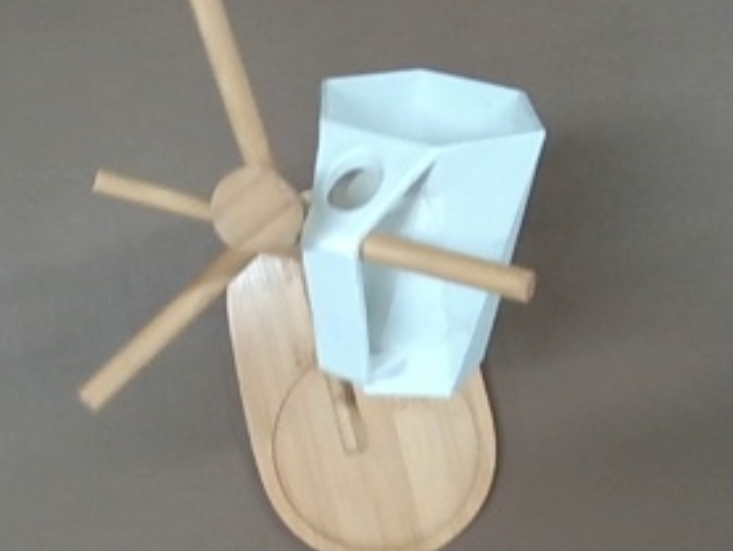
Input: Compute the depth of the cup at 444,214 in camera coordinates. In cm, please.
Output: 33.5 cm.
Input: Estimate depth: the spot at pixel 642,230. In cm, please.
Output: 58.2 cm.
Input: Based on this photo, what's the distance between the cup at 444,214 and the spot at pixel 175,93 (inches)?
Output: 11.9 in.
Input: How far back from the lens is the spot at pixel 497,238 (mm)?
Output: 346 mm.
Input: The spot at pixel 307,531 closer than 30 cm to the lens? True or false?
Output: False.
